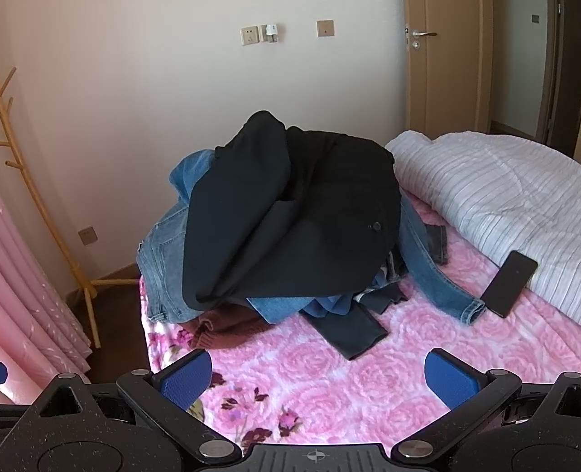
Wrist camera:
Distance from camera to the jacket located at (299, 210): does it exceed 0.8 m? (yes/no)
no
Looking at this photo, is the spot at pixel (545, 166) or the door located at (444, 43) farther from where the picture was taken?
the door located at (444, 43)
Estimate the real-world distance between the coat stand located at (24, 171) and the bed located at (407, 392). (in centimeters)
149.3 cm
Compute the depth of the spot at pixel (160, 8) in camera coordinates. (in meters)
1.197 m
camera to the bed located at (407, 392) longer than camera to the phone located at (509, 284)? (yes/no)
no
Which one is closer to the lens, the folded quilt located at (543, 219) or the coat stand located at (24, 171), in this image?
the folded quilt
